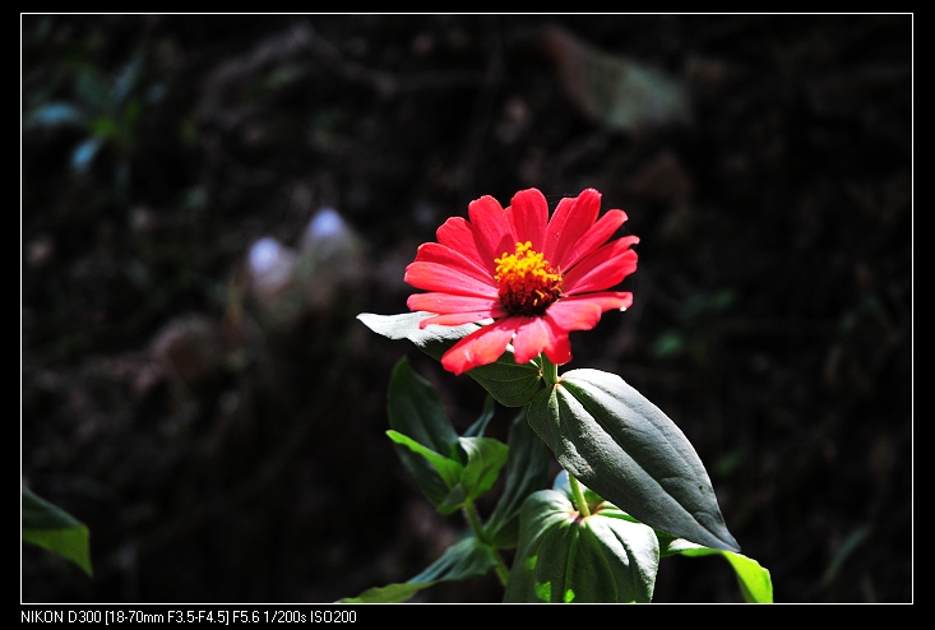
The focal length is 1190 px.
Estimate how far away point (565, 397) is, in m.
0.311
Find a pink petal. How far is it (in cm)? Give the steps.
Location: (448, 281)
Edges: (406, 271), (496, 291)
Span in pixels = sqrt((496 - 406)^2 + (291 - 271)^2) = 92 px
Physical span ≈ 2.5 cm
Depth = focal length * physical span / span in pixels = 1190 * 2.5 / 92 = 32.3 cm
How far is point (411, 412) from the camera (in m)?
0.379
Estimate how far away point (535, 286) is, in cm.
32.1
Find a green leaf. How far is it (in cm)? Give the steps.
Location: (630, 454)
Edges: (546, 390), (737, 549)
Span in pixels = sqrt((737 - 546)^2 + (549 - 390)^2) = 249 px
Physical span ≈ 6.2 cm
Depth = focal length * physical span / span in pixels = 1190 * 6.2 / 249 = 29.6 cm
